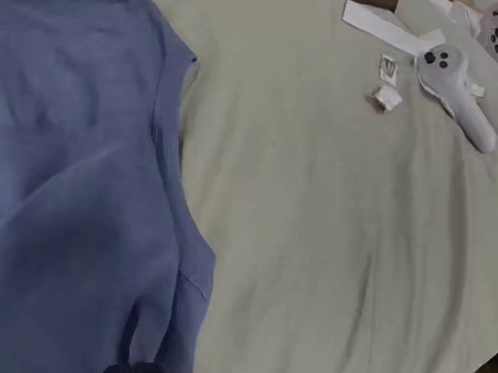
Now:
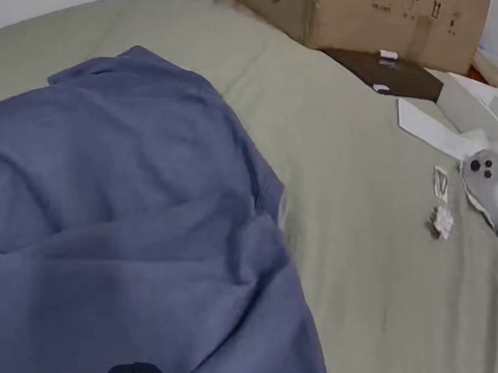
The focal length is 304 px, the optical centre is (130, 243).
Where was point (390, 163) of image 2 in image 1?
[327, 45]
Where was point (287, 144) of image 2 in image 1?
[208, 27]
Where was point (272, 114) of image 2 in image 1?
[198, 7]
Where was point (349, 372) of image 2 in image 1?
[265, 222]
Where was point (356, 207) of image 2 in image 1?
[279, 75]
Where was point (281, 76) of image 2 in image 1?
out of view
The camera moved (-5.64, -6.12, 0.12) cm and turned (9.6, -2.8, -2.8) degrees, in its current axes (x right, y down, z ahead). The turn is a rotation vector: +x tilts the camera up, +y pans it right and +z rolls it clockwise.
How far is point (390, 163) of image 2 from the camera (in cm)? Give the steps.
Match in image 1: (327, 45)
Lens distortion: too large to triangulate
Depth by eye ≈ 22.8 cm
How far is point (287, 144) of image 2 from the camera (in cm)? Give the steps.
Match in image 1: (208, 27)
Lens distortion: too large to triangulate
Depth by eye ≈ 25.8 cm
